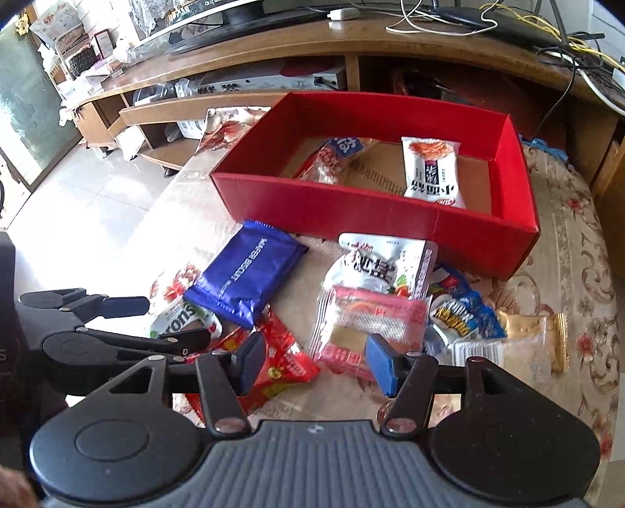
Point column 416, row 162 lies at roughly 28 cm from the camera.
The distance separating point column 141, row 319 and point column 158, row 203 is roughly 18 cm.
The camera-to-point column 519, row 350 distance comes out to 14 cm.
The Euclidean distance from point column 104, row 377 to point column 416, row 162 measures 32 cm.
